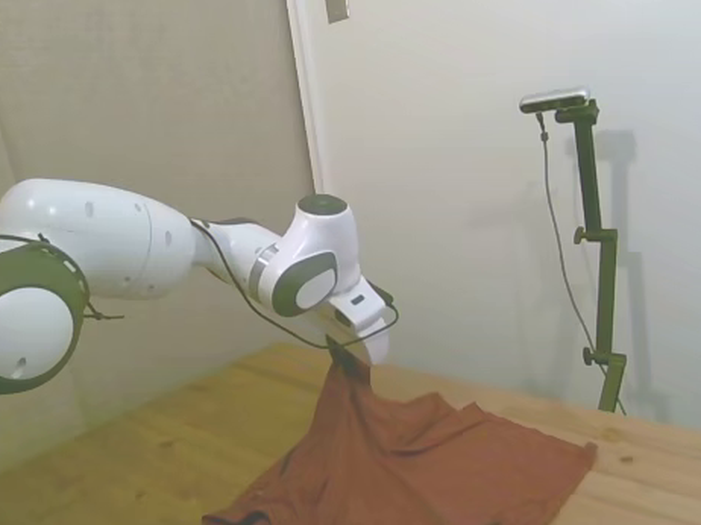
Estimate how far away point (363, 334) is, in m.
0.873
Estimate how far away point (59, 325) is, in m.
0.446
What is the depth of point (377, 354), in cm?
90.2
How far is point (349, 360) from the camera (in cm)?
101.7
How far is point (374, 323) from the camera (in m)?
0.884
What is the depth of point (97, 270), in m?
0.536
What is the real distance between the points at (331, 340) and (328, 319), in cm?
6.2
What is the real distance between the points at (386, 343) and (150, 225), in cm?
43.8
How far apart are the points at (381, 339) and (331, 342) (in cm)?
13.1
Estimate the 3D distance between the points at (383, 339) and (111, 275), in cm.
44.6
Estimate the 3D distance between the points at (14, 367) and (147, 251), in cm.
17.4
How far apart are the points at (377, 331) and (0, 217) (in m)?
0.518
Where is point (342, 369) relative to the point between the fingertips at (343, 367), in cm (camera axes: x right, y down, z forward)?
-0.2, 0.0, -1.9
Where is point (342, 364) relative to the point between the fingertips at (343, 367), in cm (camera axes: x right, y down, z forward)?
-0.2, -1.0, -2.9
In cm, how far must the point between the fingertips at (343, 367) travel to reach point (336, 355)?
3.9
